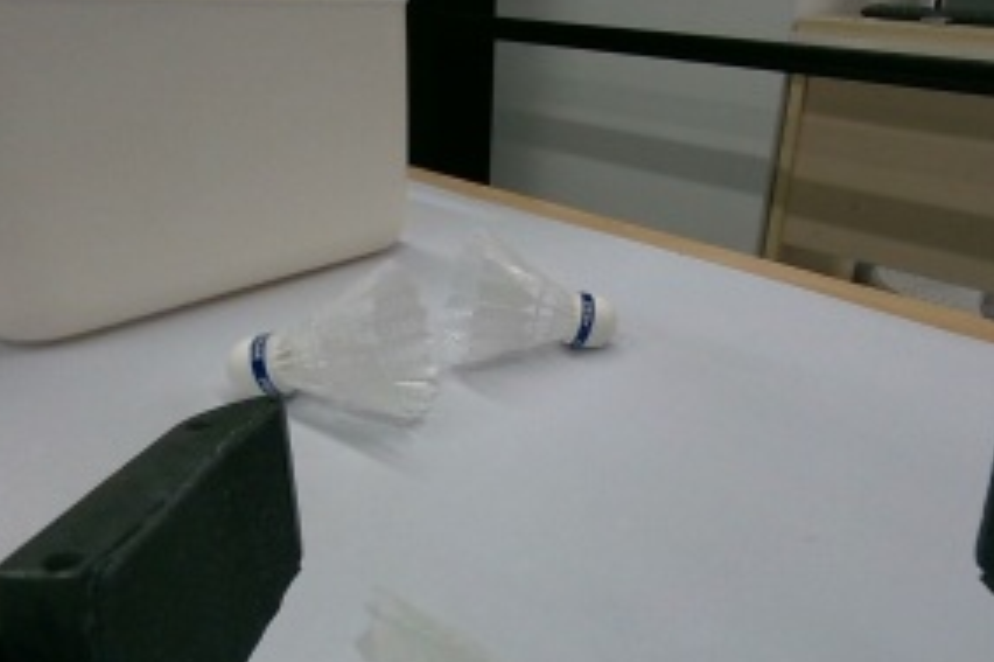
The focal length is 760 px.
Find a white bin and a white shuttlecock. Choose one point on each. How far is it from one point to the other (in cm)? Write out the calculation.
White bin: at (124, 138), depth ≈ 33.2 cm
White shuttlecock: at (516, 313), depth ≈ 34.8 cm
Offset in the image plane ≈ 18.7 cm
Depth offset = 34.8 − 33.2 = 1.6 cm
Total distance = √(offset in the image plane² + depth offset²) = √(18.7² + 1.6²) = 18.8 cm
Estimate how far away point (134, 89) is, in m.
0.328
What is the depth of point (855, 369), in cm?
36.5
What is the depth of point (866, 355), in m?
0.382
